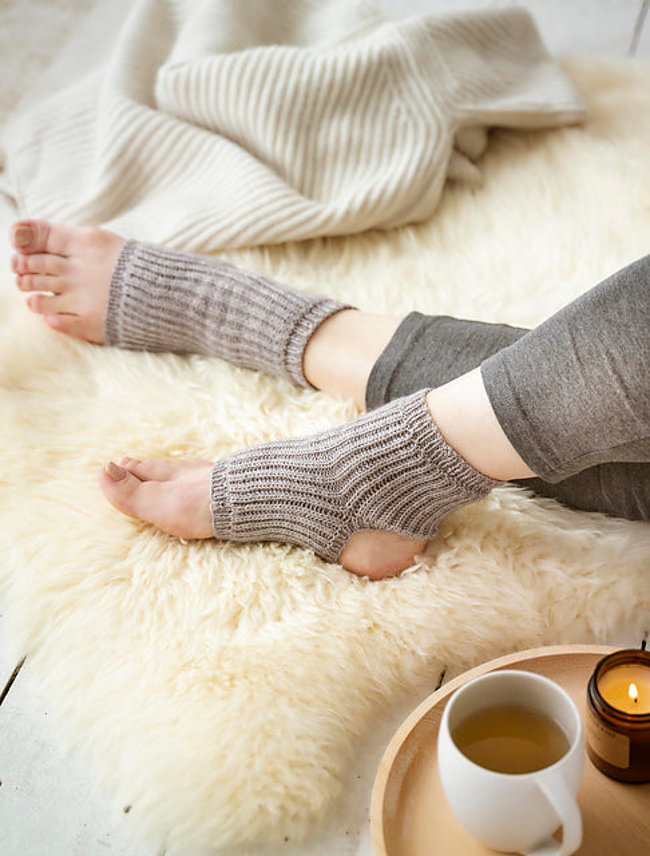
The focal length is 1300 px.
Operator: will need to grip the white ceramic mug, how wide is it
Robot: 7.7 cm
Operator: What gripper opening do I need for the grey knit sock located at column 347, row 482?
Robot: 9.5 cm
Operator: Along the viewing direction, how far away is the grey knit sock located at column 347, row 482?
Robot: 94.4 cm
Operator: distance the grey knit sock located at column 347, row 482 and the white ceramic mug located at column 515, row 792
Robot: 31.4 cm
